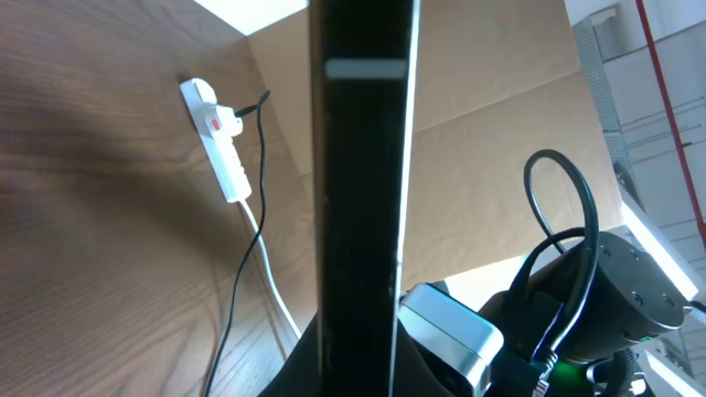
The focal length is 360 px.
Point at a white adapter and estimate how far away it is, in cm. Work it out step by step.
Position in the image: (218, 126)
Edge pixels: (199, 78), (248, 196)
Size in pixels = sqrt((248 - 199)^2 + (196 - 78)^2) = 128 px
Real size ≈ 20.7 cm
Distance from the camera = focal length * real size / size in pixels = 360 * 20.7 / 128 = 58.2 cm
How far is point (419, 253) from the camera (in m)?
0.977
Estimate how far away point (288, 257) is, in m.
0.753
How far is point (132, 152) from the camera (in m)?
0.419
